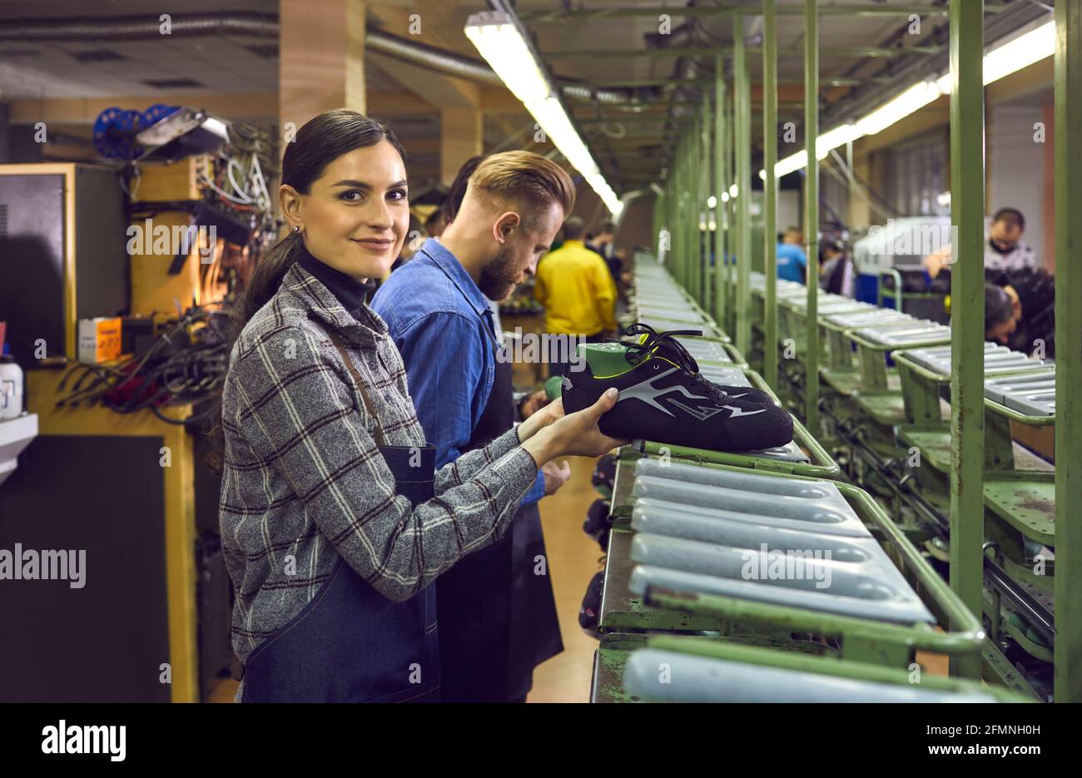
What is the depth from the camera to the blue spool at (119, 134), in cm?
382.2
